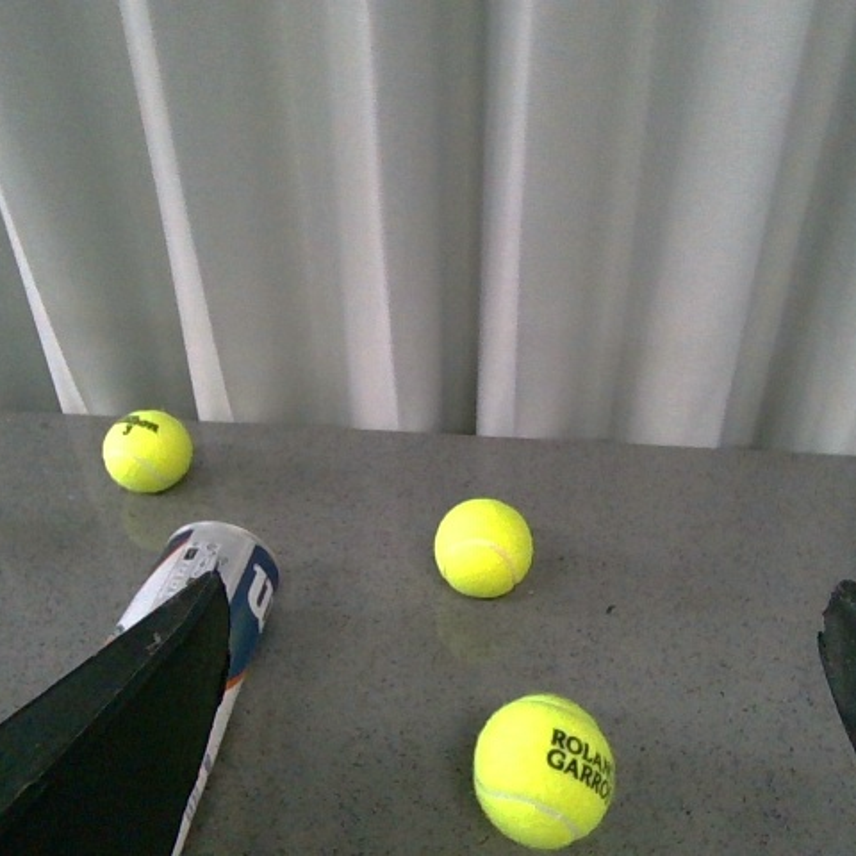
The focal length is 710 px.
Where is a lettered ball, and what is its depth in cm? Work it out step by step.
Location: (147, 446)
Endpoints: (147, 411), (147, 493)
Apparent size = 493 − 411 = 82 px
True size ≈ 6.8 cm
Depth = focal length × true size / apparent size = 710 × 6.8 / 82 = 58.9 cm
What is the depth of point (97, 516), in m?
0.58
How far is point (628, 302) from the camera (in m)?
0.64
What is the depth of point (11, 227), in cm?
61.0
